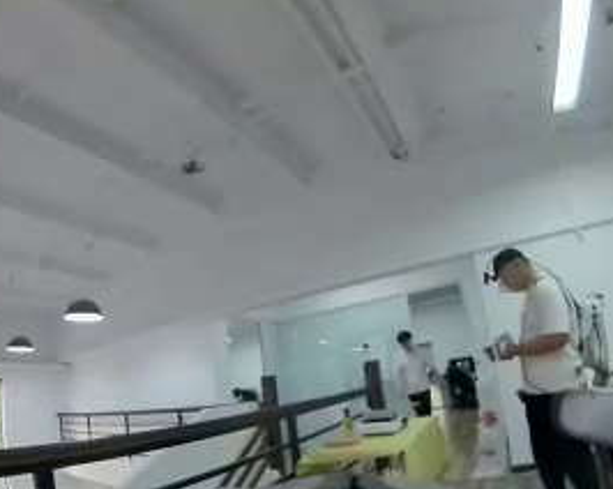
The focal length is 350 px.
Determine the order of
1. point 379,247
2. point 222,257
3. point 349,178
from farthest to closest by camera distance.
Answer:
point 222,257 > point 349,178 > point 379,247

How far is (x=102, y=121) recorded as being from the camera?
3.299m

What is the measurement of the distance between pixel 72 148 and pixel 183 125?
1.258 m

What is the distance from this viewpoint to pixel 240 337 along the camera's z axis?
18.145 ft

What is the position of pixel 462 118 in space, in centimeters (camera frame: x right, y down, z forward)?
(163.8, -140.4, 350.6)

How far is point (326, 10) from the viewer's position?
2.215 meters

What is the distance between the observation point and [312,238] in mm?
4230

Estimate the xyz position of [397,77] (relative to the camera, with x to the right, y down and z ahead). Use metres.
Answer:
(0.749, -1.458, 2.854)

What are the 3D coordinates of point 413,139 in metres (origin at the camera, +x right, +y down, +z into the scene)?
(1.137, -1.163, 3.653)

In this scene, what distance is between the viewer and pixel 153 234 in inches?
213.91

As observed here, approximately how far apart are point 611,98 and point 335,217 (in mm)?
3322

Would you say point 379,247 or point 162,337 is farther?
point 162,337

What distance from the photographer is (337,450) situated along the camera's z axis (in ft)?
5.896

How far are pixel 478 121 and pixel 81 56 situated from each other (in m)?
3.822

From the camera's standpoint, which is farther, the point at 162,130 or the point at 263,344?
the point at 263,344

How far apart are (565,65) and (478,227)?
5.725ft

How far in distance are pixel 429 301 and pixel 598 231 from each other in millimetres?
2838

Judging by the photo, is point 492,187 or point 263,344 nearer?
point 492,187

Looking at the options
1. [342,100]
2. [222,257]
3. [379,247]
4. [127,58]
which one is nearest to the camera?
[127,58]

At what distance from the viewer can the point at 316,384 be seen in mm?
5231

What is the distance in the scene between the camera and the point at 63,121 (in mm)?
3175

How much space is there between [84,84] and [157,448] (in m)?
3.114

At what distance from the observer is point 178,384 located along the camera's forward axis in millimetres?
4648
